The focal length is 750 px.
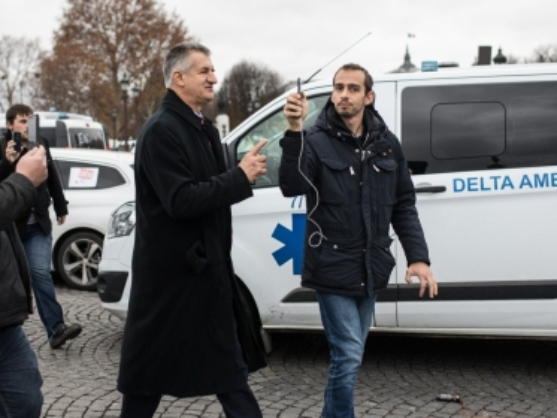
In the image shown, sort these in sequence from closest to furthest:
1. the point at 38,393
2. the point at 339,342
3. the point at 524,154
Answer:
1. the point at 38,393
2. the point at 339,342
3. the point at 524,154

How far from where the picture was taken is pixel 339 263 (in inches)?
132

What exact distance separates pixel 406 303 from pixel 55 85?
1736 inches

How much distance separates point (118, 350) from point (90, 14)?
40.4 meters

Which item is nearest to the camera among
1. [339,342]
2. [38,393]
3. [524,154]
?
[38,393]

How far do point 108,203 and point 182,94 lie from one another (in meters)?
5.31

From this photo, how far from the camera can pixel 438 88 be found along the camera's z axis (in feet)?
16.1

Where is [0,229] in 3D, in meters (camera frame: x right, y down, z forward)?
(-0.92, 0.07, 2.43)

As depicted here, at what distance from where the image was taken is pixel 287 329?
5190 mm

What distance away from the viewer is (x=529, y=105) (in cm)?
482

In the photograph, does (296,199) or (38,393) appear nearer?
(38,393)

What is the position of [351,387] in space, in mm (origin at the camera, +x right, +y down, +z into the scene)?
(332, 811, 3392)

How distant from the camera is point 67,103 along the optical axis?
4622cm

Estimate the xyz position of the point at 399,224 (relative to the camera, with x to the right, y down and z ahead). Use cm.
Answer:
(58, 8, 364)

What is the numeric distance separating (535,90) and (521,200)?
0.72 meters

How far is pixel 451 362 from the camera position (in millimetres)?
5380

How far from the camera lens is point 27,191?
2.50 meters

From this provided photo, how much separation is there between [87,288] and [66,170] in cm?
144

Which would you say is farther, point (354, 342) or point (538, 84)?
point (538, 84)

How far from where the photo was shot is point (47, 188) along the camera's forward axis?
582cm

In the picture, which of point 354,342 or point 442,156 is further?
point 442,156

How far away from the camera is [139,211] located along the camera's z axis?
10.7ft

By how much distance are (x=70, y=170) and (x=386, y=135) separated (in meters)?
5.91
